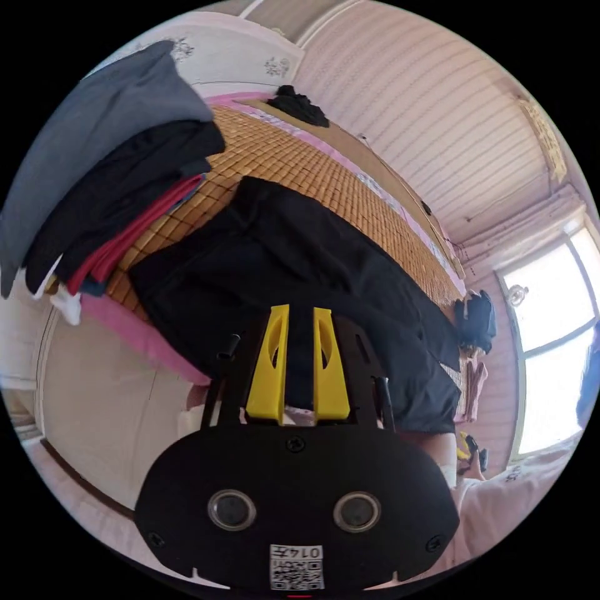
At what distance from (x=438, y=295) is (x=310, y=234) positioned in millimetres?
881

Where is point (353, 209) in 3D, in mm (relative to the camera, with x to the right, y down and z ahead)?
(198, -369, 594)

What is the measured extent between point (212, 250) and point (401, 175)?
2397mm

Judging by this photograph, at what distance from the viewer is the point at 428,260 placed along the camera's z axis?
0.892m

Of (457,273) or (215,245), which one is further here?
(457,273)

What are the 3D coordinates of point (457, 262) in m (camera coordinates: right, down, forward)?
(1.611, -0.449, 1.361)

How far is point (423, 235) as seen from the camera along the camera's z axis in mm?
1038

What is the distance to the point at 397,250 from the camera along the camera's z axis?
2.232 feet

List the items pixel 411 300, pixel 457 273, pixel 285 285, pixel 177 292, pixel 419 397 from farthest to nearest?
1. pixel 457 273
2. pixel 411 300
3. pixel 419 397
4. pixel 285 285
5. pixel 177 292

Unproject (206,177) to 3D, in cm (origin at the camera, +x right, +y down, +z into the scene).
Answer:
(-22.2, -30.1, 31.2)

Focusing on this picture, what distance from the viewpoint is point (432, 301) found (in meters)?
0.691

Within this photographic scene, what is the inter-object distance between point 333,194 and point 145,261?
60.9 cm

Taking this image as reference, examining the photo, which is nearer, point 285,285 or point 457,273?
point 285,285

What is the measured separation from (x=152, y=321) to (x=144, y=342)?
3.8cm

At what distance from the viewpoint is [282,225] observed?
12.66 inches

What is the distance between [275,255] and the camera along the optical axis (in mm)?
305

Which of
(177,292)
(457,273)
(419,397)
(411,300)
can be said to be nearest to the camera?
(177,292)

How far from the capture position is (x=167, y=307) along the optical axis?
210 mm

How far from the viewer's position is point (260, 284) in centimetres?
27.7

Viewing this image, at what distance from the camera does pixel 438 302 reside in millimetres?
781

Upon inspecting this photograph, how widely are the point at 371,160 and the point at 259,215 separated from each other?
1.545 m

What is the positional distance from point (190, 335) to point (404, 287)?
63.0 centimetres

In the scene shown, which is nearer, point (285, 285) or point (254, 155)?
point (285, 285)
